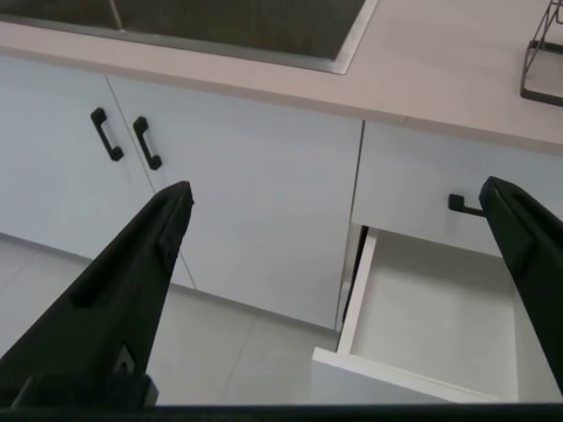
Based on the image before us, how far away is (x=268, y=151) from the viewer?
0.575 m

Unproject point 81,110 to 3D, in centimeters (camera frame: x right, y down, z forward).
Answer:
(-33.1, -16.6, 65.6)

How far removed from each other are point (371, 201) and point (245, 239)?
0.291 m

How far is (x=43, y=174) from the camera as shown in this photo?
85.1 centimetres

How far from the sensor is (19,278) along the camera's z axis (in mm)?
1215

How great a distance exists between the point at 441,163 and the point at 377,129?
0.322ft

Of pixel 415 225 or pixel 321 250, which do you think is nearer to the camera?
pixel 415 225

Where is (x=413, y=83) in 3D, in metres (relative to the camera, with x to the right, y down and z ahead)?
(0.173, -0.167, 0.487)

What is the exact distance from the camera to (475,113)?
438 mm

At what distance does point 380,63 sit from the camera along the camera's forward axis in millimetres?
528

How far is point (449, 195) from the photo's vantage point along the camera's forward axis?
0.519 m

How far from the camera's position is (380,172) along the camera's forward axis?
0.534 metres

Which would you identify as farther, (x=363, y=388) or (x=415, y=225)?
(x=415, y=225)

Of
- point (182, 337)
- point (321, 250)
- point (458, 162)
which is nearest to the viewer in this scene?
point (458, 162)

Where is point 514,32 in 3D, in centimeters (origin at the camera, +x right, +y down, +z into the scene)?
(37.4, -28.8, 58.0)

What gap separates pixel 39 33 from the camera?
0.625 metres

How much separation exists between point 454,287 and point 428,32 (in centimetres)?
47.5

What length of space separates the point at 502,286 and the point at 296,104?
1.863 feet

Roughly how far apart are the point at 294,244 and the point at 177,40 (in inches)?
15.45

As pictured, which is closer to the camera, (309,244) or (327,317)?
(309,244)

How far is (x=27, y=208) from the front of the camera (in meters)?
0.995

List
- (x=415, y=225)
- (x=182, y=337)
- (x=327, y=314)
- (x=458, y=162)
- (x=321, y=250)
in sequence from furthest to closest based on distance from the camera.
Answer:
1. (x=182, y=337)
2. (x=327, y=314)
3. (x=321, y=250)
4. (x=415, y=225)
5. (x=458, y=162)

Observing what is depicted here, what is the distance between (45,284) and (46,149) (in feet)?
1.969
